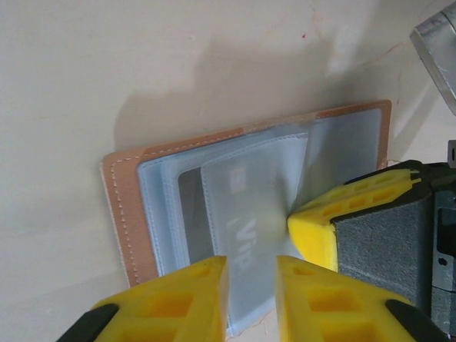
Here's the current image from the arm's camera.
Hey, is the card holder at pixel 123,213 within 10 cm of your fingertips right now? Yes
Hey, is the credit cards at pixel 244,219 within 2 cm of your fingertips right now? No
